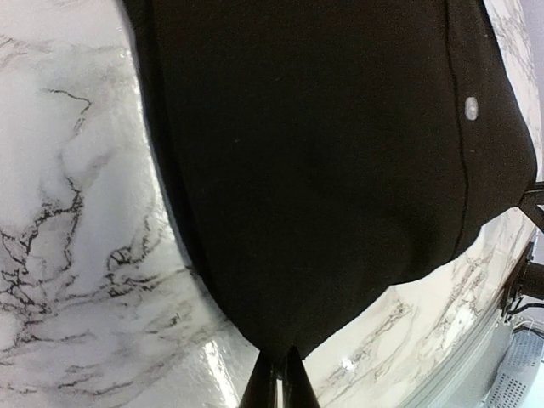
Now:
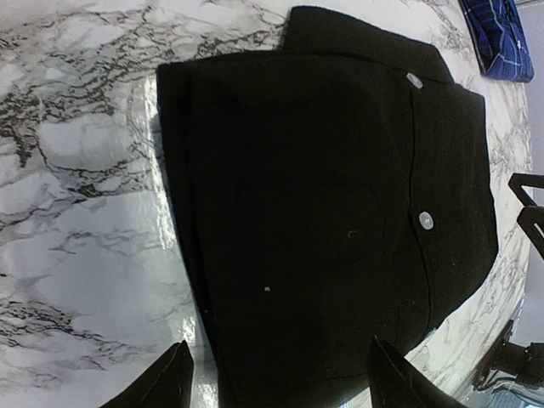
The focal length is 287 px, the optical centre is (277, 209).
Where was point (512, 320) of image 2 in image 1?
[532, 242]
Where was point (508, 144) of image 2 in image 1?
[508, 27]
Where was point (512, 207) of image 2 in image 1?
[522, 96]
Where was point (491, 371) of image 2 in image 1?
[518, 294]
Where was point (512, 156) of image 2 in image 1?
[515, 45]
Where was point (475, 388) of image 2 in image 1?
[504, 313]
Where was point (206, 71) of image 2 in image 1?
out of view
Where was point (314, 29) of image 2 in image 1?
out of view
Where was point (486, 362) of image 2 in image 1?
[512, 283]
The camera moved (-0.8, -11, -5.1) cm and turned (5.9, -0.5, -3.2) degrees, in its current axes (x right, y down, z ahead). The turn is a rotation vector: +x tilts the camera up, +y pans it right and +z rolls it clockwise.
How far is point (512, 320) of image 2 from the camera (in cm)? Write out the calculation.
Match in image 1: (532, 242)
Lens distortion: too large to triangulate
Estimated depth: about 46.3 cm
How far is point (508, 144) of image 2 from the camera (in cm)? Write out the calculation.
Match in image 1: (508, 27)
Lens distortion: too large to triangulate
Estimated depth: about 33.1 cm
